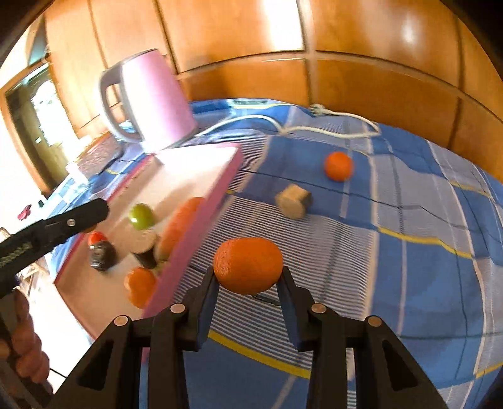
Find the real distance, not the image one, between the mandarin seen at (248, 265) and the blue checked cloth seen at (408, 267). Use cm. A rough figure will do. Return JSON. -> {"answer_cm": 17}
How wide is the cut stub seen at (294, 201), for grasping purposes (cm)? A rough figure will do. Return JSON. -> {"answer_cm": 3}
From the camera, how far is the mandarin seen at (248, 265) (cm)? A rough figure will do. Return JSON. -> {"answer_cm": 10}
